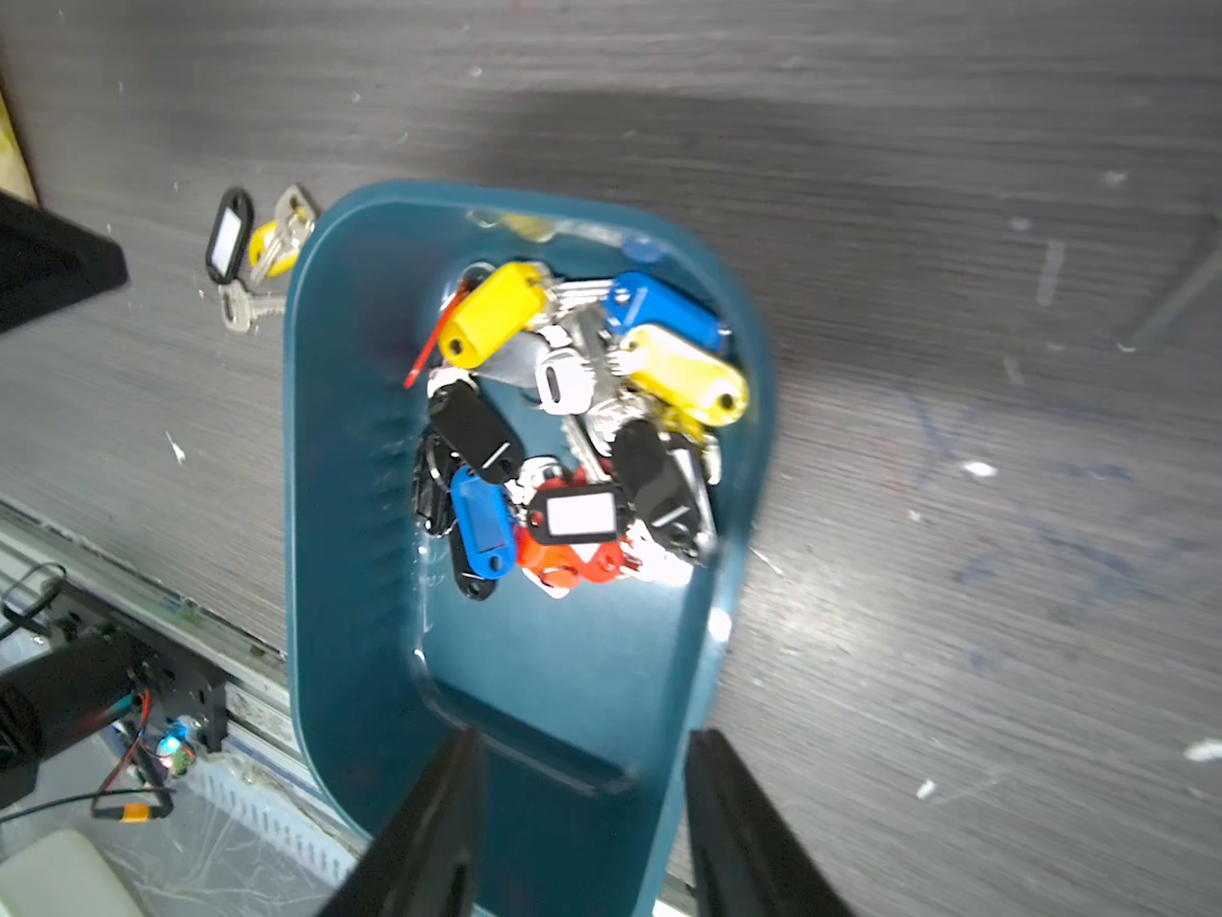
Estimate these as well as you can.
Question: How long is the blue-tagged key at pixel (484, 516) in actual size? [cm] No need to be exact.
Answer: 4

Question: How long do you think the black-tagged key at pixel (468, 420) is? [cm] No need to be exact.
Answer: 5

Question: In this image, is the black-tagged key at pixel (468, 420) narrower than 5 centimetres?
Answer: yes

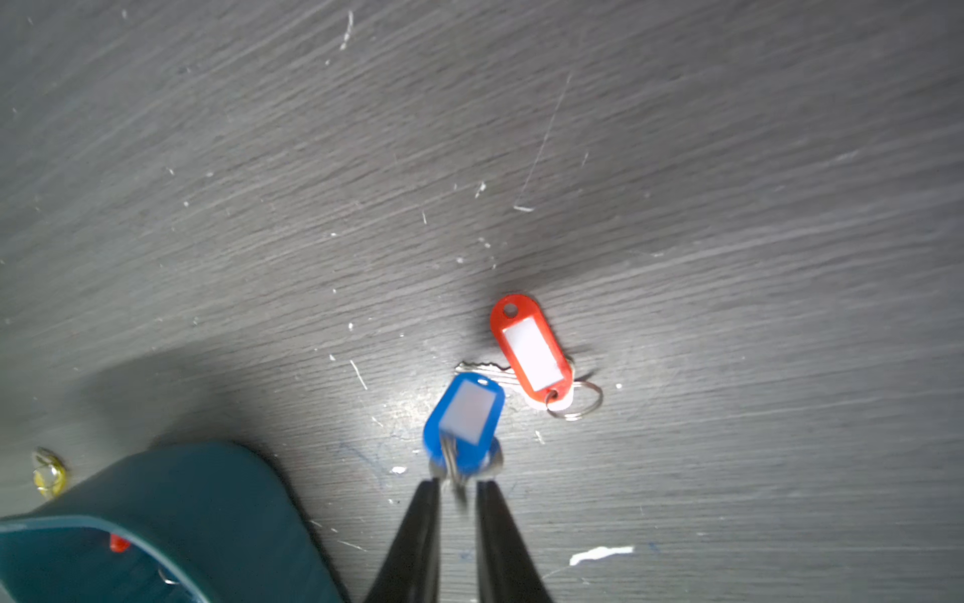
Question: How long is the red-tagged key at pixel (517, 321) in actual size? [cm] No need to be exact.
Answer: 5

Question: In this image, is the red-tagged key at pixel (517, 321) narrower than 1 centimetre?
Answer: no

